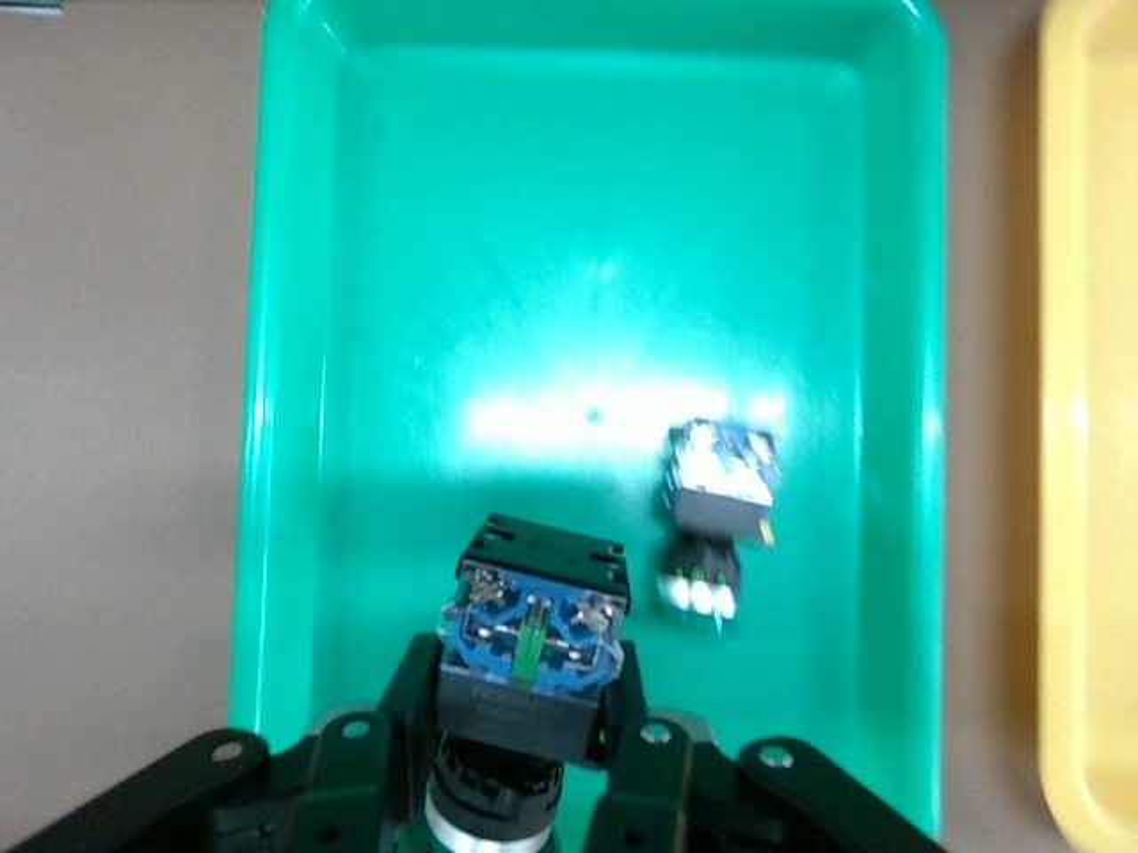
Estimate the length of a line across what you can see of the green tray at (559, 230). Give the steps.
Actual size ≈ 24.9 cm
Edges: (246, 406), (941, 416)
Size in pixels = sqrt((941 - 246)^2 + (416 - 406)^2) = 695 px
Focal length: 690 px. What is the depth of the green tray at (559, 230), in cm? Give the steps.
Distance = focal length * actual size / size in pixels = 690 * 24.9 / 695 = 24.7 cm
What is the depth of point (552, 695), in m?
0.130
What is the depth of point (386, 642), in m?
0.263
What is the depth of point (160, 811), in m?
0.096
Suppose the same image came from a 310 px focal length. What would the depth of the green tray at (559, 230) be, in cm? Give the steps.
Distance = focal length * actual size / size in pixels = 310 * 24.9 / 695 = 11.1 cm
